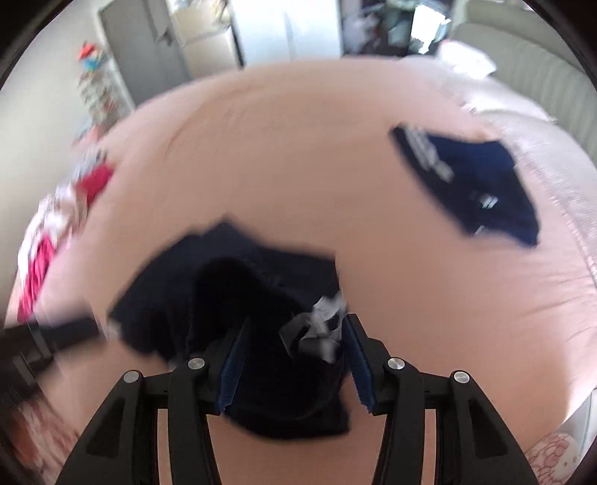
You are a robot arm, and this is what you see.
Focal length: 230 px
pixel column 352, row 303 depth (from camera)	17.7 centimetres.
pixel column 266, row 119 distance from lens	36.6 centimetres.
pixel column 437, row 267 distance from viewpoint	18.1 centimetres.
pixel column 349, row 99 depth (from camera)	38.1 centimetres.
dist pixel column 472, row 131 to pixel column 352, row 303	41.6 centimetres.
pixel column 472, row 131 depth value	29.7 centimetres.
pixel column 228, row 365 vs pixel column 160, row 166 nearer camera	Pixel column 228, row 365.
